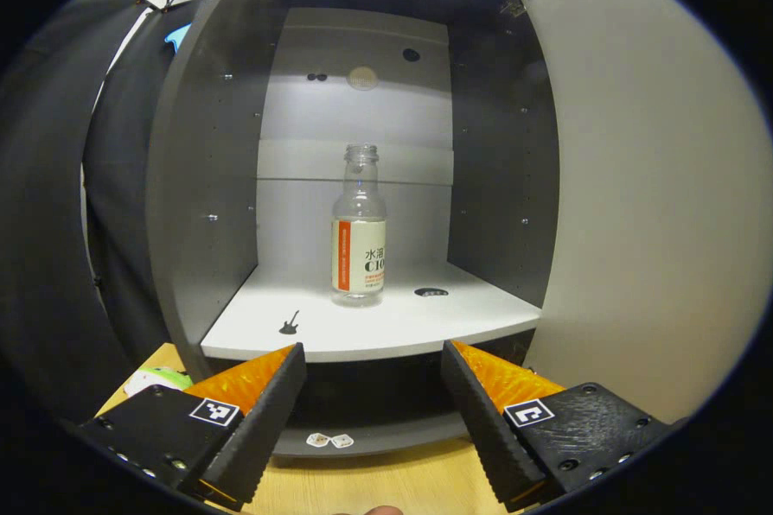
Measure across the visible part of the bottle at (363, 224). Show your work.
True size ≈ 5.4 cm
Edge pixels: (332, 224), (385, 225)
Size in the image = √((385 − 332)² + (225 − 224)²) = 53 px
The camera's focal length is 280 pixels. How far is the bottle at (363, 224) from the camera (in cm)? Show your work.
Distance = focal length × true size / size in the image = 280 × 5.4 / 53 = 28.5 cm
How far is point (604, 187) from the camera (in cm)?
17.7
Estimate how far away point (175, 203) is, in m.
0.154
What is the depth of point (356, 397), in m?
0.346
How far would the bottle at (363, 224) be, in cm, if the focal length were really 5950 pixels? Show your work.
Distance = focal length × true size / size in the image = 5950 × 5.4 / 53 = 606.2 cm
